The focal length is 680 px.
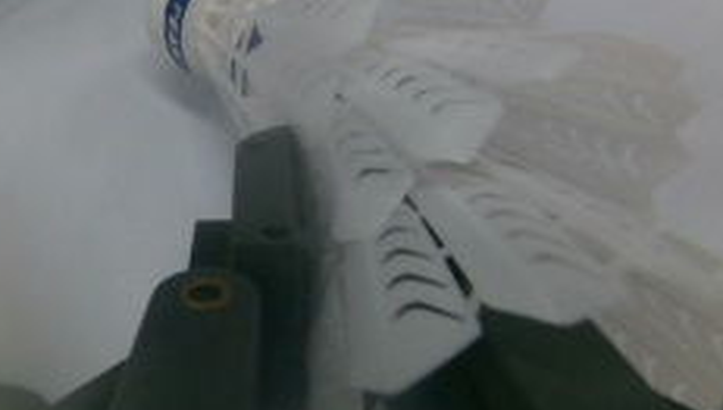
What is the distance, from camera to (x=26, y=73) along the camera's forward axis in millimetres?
157

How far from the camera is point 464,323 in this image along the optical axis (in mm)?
71

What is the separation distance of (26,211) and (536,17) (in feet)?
0.394

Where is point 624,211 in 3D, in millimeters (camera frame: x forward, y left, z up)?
(115, -41, -1)

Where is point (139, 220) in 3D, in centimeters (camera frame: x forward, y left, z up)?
(13.5, 4.5, -0.3)

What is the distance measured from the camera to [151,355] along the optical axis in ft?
0.200

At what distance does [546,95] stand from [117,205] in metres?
0.087

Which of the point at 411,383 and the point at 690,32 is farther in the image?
the point at 690,32

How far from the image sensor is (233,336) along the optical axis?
2.53 inches

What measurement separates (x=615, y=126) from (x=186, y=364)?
92 millimetres

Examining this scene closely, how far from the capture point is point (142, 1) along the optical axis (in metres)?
0.168

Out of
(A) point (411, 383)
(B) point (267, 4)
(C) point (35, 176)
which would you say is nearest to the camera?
(A) point (411, 383)

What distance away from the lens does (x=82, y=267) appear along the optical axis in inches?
5.10

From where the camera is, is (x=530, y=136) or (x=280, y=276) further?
(x=530, y=136)

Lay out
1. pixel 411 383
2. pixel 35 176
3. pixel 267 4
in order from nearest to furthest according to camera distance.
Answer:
pixel 411 383
pixel 267 4
pixel 35 176

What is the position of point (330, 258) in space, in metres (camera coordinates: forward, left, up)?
(0.083, 0.004, -0.006)

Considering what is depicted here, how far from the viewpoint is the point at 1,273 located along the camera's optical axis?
0.423 feet

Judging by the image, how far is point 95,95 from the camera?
152 mm

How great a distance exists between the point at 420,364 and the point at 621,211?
5.9cm

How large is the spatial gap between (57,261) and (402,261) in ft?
0.275

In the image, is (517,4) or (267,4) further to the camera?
(517,4)

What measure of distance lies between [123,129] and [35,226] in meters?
0.029

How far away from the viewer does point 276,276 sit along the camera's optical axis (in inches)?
3.01
